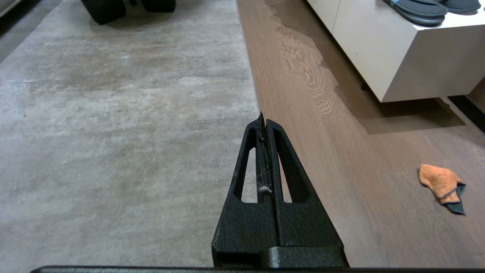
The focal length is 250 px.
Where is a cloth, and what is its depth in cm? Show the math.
Pixel: (441, 186)
Endpoints: (435, 197), (457, 176)
Span in pixels = √((457 - 435)² + (197 - 176)²) = 30 px
Physical span ≈ 9.8 cm
Distance from the camera = focal length · physical span / span in pixels = 250 · 9.8 / 30 = 81.7 cm
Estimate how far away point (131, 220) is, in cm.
78.8
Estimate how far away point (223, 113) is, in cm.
108.9
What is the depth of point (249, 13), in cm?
175.3
